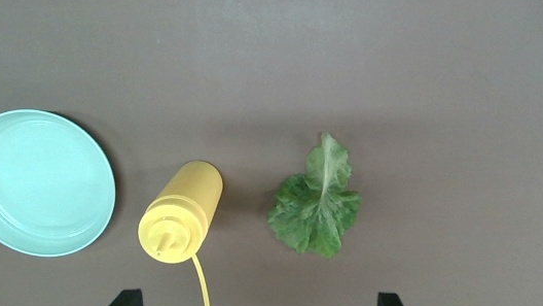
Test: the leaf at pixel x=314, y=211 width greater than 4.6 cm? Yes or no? Yes
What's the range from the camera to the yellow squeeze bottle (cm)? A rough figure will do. 37 cm
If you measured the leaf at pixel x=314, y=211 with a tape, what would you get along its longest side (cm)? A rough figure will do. 15 cm
